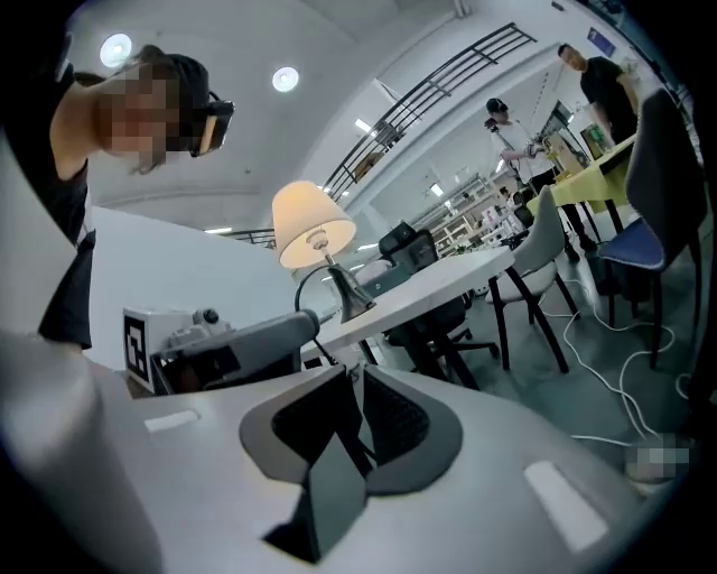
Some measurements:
(1) How far is point (465, 192) from me, looking through this camera, in feet?
Solution: Roughly 7.9 feet.
(2) In this image, which is closer: point (299, 186) or point (212, 173)?
Solution: That would be point (299, 186).
(3) Taking depth into account, what's the distance between point (299, 186) and point (212, 173), in feet?
Solution: Just about 18.8 feet.
